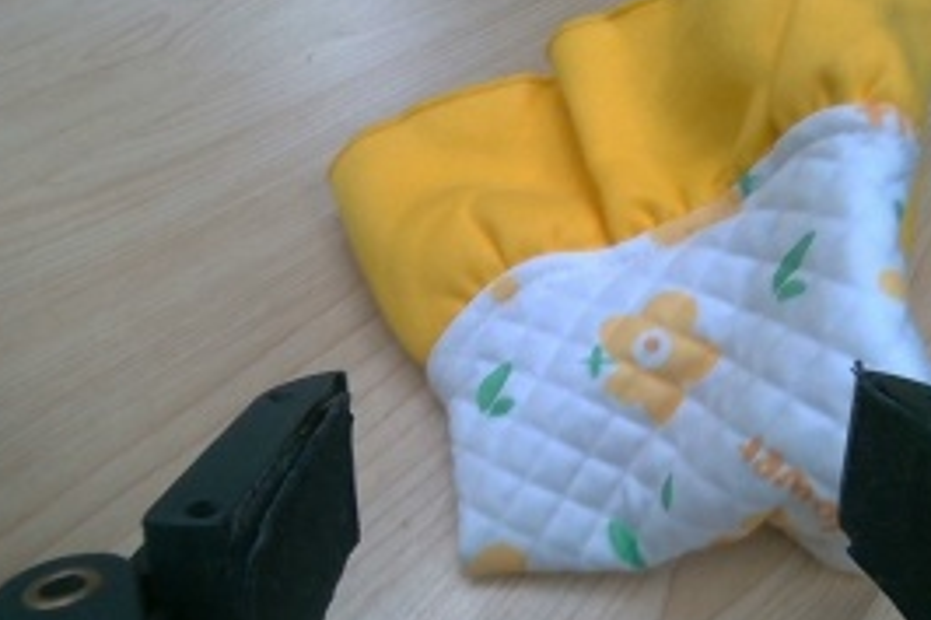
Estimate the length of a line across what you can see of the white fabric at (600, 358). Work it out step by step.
True size ≈ 11.3 cm
Edge pixels: (431, 374), (915, 329)
Size in the image = √((915 - 431)² + (374 - 329)²) = 486 px
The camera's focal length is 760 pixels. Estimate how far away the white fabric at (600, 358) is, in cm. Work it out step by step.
Depth = focal length × true size / size in the image = 760 × 11.3 / 486 = 17.7 cm
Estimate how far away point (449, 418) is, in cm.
19.7
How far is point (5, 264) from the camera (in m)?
0.227
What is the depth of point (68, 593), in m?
0.067
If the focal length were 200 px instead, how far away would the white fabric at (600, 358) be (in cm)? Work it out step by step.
Depth = focal length × true size / size in the image = 200 × 11.3 / 486 = 4.7 cm
